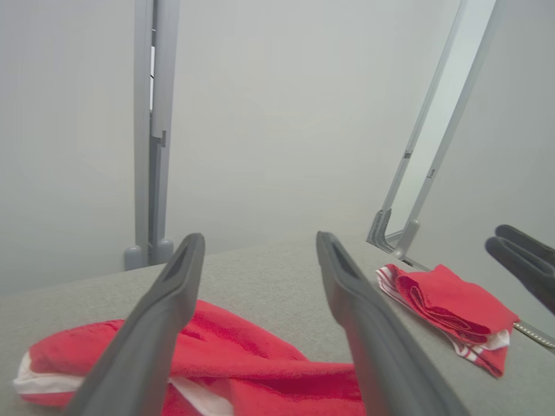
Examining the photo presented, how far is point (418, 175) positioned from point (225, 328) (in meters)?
1.123

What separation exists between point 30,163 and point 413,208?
1.227 metres

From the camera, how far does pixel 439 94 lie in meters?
1.075

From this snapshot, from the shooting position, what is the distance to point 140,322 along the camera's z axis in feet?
0.212

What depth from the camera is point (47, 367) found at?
0.182 meters

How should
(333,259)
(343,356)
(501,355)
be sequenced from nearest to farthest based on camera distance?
1. (333,259)
2. (343,356)
3. (501,355)

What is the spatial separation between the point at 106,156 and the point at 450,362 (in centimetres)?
62.4

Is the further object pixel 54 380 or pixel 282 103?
pixel 282 103

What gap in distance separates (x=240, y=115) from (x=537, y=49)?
0.906 metres

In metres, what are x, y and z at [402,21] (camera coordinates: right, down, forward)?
(0.382, -0.572, 0.865)

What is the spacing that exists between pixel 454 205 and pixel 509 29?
0.593 metres

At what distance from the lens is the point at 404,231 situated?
1.234m

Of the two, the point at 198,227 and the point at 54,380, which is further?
the point at 198,227

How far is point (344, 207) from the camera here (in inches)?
43.52

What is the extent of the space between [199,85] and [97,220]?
0.349m

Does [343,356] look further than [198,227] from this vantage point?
No

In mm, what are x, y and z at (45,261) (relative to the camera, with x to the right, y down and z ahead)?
(-453, 106, 535)

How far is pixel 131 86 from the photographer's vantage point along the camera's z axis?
1.662ft

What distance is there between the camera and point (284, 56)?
2.226ft

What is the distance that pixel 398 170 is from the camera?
1.216m

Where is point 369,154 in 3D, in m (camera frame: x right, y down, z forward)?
(0.333, -0.194, 1.053)

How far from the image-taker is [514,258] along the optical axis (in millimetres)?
148

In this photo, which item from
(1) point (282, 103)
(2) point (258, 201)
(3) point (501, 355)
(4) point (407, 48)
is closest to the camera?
(3) point (501, 355)
